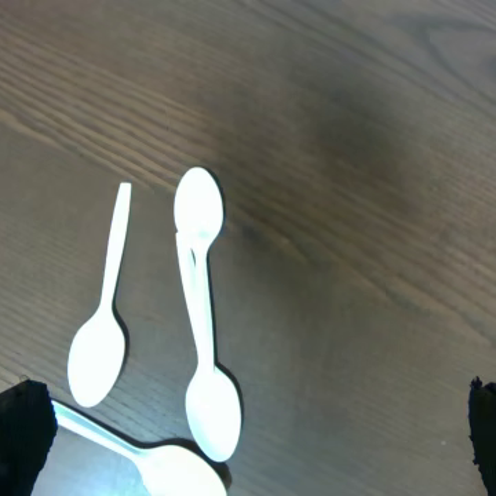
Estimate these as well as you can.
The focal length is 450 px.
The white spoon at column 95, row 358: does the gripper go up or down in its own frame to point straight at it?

down

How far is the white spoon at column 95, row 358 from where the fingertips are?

0.260 metres

